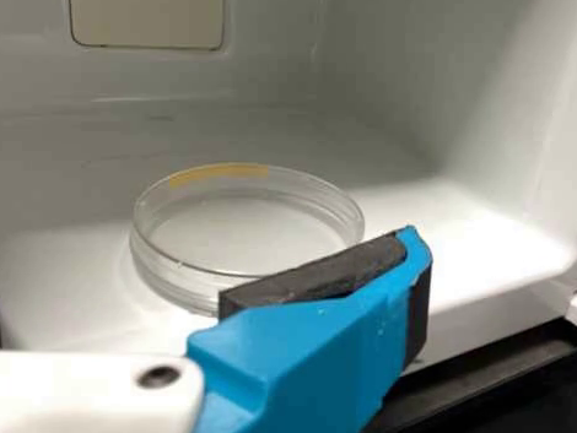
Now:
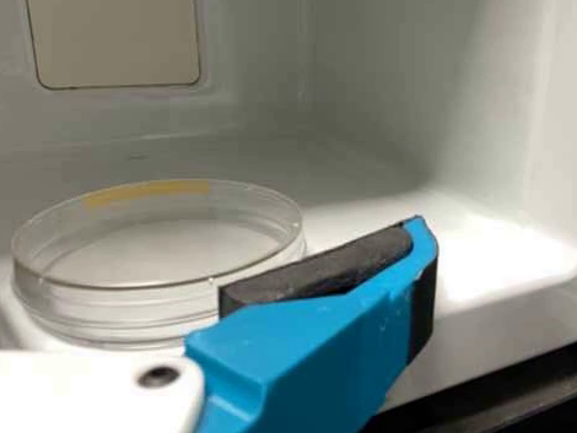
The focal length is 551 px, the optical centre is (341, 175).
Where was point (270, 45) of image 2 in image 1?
[290, 18]
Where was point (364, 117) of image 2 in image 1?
[377, 100]
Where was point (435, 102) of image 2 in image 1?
[453, 104]
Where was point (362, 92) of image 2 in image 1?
[378, 78]
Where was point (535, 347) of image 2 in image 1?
[526, 323]
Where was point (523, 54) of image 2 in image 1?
[545, 84]
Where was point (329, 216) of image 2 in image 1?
[359, 199]
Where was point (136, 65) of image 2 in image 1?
[164, 28]
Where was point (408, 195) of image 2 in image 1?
[418, 184]
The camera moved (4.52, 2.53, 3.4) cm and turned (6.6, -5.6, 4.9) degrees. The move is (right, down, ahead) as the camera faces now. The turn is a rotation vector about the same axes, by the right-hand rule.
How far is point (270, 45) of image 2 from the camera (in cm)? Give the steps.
Same point in image 1: (290, 18)
Lens distortion: small
With the camera's turn undone = (290, 18) rotated by (-6.6, 5.6, -4.9) degrees = (334, 88)
Shift in x = 334 - 270 = 64 px
Pixels from centre = 334 - 341 = -7 px
Depth = (focal length * move right - pixels from centre * move ahead) / shift = (551 * 4.52 - (-7) * 3.4) / 64 = (2490.52 - (-23.8)) / 64 = 2514.32 / 64 = 39.3 cm
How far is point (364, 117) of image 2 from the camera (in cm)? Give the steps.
Same point in image 1: (377, 100)
Lens distortion: small
With the camera's turn undone = (377, 100) rotated by (-6.6, 5.6, -4.9) degrees = (427, 158)
Shift in x = 427 - 364 = 63 px
Pixels from centre = 427 - 341 = 86 px
Depth = (focal length * move right - pixels from centre * move ahead) / shift = (551 * 4.52 - 86 * 3.4) / 63 = (2490.52 - 292.4) / 63 = 2198.12 / 63 = 34.9 cm
